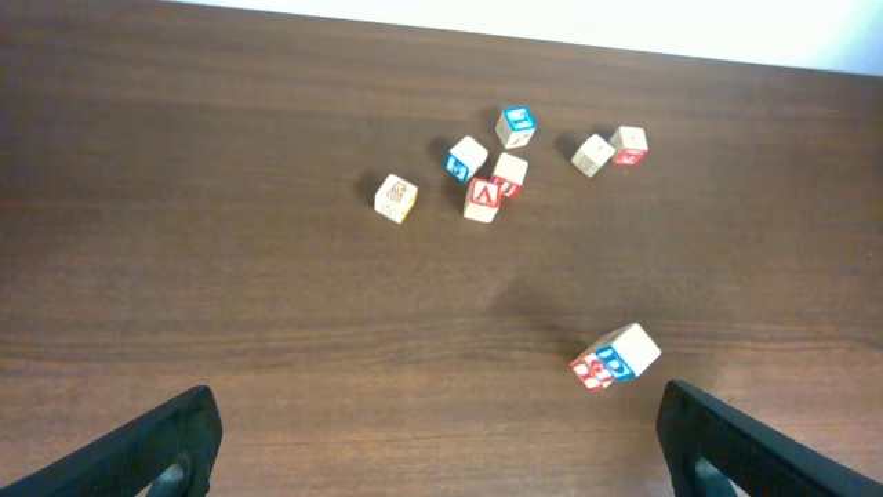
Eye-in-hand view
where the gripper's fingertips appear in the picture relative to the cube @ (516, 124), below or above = below
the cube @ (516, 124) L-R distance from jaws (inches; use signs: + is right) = +3
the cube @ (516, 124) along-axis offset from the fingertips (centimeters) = 43
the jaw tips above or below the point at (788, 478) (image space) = above
